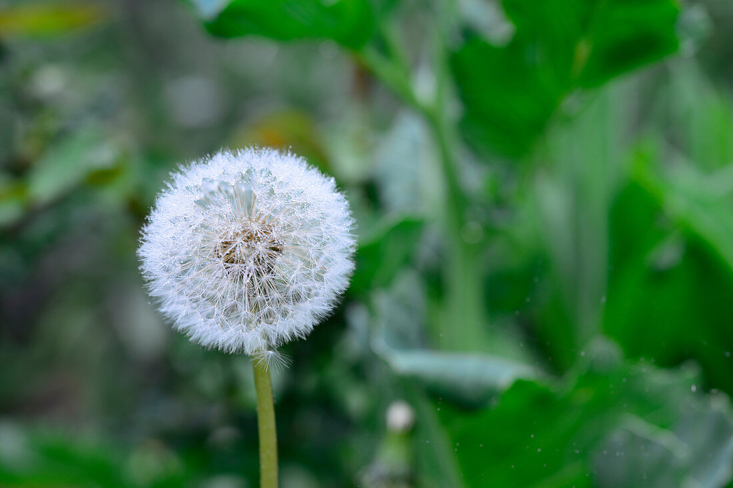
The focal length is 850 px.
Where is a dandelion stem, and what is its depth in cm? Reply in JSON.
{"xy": [265, 425], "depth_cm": 16.4}
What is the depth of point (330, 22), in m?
0.255
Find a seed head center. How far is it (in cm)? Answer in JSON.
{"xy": [250, 248], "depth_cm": 17.7}
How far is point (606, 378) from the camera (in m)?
0.265
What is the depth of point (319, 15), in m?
0.251
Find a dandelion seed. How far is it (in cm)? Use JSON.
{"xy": [248, 251], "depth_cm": 17.7}
